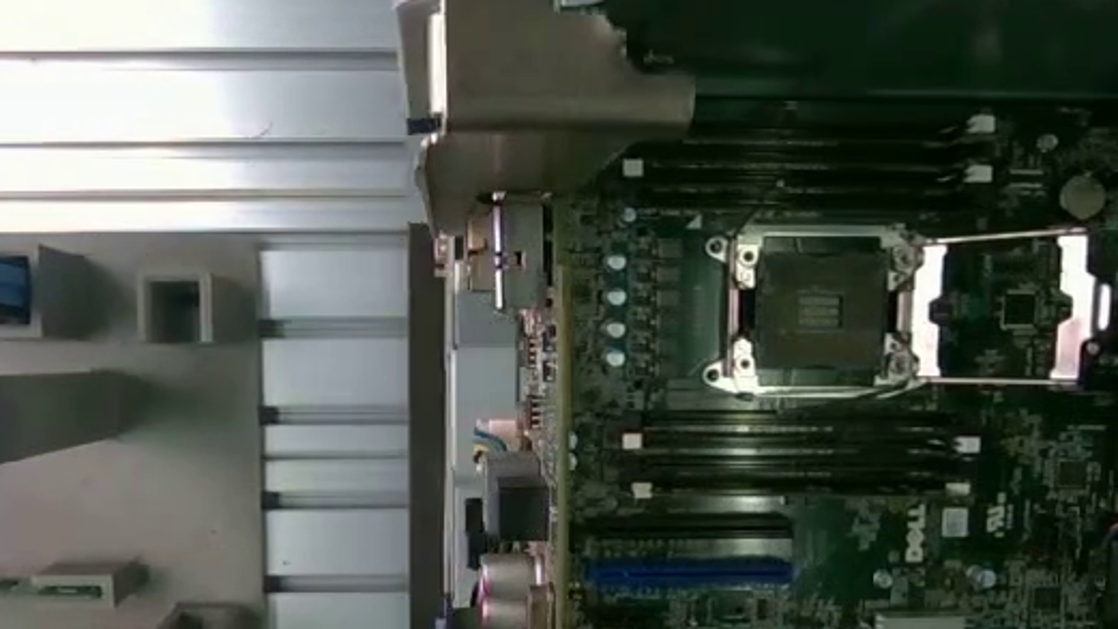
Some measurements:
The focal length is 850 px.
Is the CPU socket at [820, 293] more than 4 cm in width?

yes

